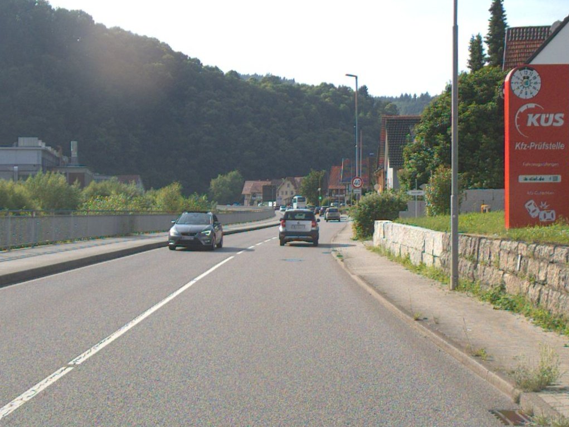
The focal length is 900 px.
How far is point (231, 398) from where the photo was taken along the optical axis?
24.9 ft

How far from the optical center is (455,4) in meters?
16.4

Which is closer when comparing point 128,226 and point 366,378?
point 366,378

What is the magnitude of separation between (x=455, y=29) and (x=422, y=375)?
917 centimetres

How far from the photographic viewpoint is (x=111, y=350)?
993 cm

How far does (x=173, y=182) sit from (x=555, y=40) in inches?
1047

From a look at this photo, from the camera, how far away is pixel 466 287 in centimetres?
1626

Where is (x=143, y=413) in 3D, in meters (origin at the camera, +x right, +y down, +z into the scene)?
(-1.09, 1.47, 6.96)

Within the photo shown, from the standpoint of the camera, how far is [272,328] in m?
12.1

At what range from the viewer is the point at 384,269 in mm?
23871

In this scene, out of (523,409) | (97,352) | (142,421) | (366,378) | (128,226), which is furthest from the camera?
(128,226)

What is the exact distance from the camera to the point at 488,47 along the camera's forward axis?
67.2 metres

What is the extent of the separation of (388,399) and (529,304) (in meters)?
5.61

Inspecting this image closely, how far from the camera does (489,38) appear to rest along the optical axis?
6714 centimetres

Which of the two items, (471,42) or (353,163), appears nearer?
(353,163)

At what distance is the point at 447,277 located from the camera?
18.3m

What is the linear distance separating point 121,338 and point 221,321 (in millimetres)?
2175

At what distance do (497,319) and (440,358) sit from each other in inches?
101

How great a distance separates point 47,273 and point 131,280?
2930 millimetres

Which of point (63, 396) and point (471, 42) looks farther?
point (471, 42)

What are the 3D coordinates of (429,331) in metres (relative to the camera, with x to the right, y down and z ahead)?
(1.86, 1.44, 11.54)

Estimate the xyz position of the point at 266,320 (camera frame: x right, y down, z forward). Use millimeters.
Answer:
(-266, 1474, 12971)

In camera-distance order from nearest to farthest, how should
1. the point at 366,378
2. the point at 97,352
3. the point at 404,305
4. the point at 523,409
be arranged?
1. the point at 523,409
2. the point at 366,378
3. the point at 97,352
4. the point at 404,305
